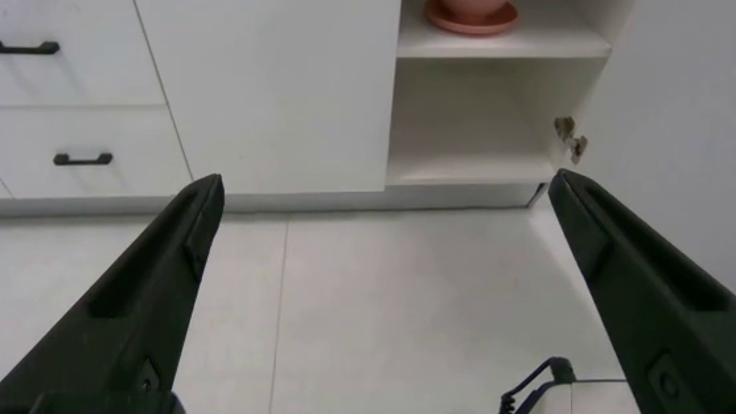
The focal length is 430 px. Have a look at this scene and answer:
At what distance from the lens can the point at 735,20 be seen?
558 millimetres

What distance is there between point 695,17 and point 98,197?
1108mm

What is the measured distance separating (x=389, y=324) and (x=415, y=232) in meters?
0.235

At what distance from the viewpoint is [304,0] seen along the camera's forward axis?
2.137ft

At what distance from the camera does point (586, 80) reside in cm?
83.9

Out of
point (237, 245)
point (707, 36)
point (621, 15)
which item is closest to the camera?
point (707, 36)

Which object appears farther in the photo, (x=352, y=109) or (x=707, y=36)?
(x=352, y=109)

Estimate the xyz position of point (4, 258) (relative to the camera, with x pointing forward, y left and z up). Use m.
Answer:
(0.895, 0.754, -0.107)

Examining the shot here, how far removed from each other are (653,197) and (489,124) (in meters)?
0.428

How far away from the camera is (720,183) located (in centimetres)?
59.4

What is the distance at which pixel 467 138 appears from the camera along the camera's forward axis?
3.355 feet

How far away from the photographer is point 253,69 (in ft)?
2.351

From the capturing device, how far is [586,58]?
83.8 centimetres

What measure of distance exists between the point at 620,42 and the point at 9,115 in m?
1.054

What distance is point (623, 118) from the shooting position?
75.1 cm

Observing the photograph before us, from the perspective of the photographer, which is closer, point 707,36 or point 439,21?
point 707,36

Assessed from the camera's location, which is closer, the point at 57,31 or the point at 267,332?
the point at 57,31

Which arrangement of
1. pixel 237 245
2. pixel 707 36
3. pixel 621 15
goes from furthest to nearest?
pixel 237 245, pixel 621 15, pixel 707 36

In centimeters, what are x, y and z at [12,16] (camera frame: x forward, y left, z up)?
(64.4, 52.4, 28.1)

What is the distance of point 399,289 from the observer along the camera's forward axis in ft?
2.866

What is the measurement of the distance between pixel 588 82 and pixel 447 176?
0.317 meters

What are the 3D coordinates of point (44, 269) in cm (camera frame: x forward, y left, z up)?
(87.9, 65.9, -12.7)

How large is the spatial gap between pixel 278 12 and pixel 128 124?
0.343m
